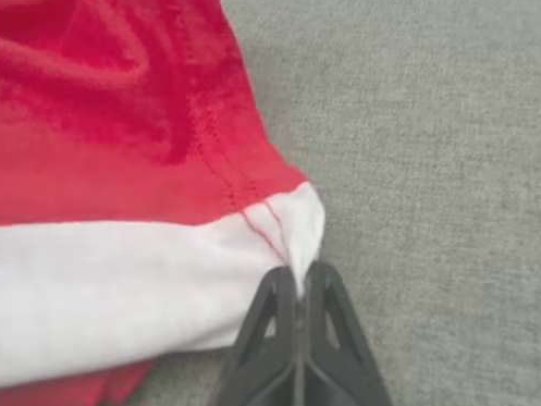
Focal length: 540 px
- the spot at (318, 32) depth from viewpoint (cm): 20
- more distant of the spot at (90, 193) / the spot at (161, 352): spot at (90, 193)
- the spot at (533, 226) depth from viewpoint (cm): 12
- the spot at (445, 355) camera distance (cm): 10
